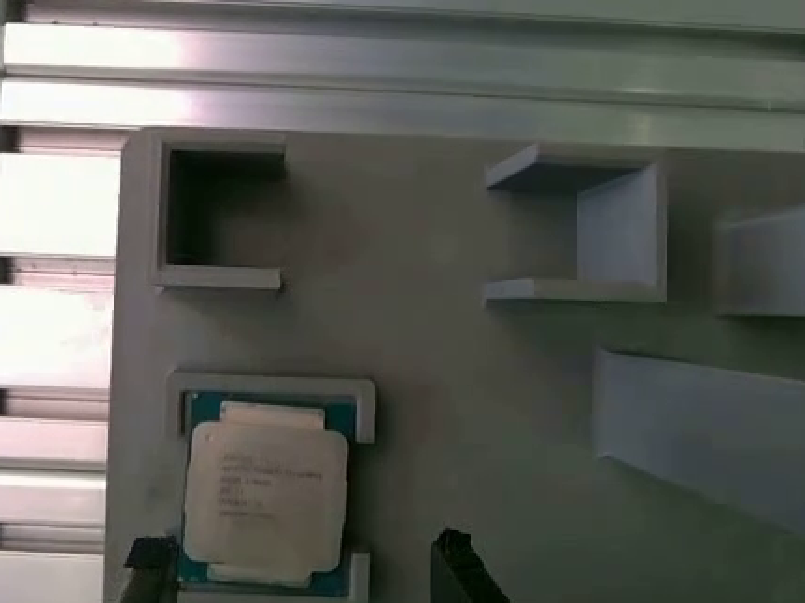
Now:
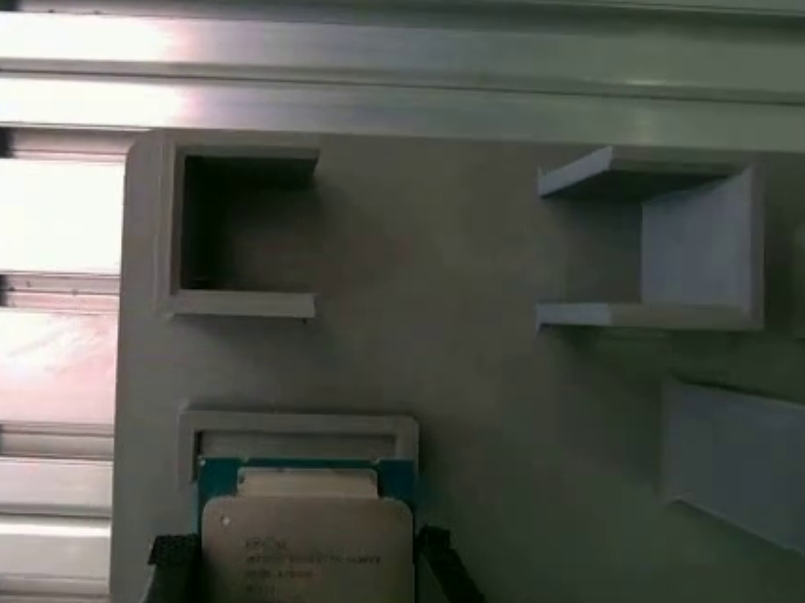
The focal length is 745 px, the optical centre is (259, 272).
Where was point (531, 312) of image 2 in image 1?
[478, 290]
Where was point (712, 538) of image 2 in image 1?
[638, 491]
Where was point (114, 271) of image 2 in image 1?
[110, 254]
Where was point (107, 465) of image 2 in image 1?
[103, 425]
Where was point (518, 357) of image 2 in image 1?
[467, 330]
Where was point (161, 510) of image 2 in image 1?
[151, 467]
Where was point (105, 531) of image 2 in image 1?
[102, 484]
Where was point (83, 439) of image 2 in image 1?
[82, 402]
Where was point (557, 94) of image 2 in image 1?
[505, 97]
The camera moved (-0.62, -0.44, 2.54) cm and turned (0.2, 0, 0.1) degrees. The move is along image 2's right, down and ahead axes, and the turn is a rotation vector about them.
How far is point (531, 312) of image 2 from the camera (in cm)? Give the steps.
In image 1: (478, 290)
Lens distortion: small
Corrected for the turn = (478, 290) rotated by (-0.2, 0, -0.1) degrees = (478, 292)
Parallax in x = 478 - 531 = -53 px
Pixels from centre = 478 - 259 = 219 px
Depth = (focal length * move right - pixels from centre * move ahead) / parallax = (745 * (-0.62) - 219 * 2.54) / (-53) = (-461.9 - 556.26) / (-53) = -1018.16 / (-53) = 19.2 cm
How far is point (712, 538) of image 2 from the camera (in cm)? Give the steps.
In image 1: (638, 491)
Lens distortion: small
Corrected for the turn = (638, 491) rotated by (-0.2, 0, -0.1) degrees = (639, 493)
Parallax in x = 639 - 712 = -73 px
Pixels from centre = 639 - 259 = 380 px
Depth = (focal length * move right - pixels from centre * move ahead) / parallax = (745 * (-0.62) - 380 * 2.54) / (-73) = (-461.9 - 965.2) / (-73) = -1427.1 / (-73) = 19.5 cm
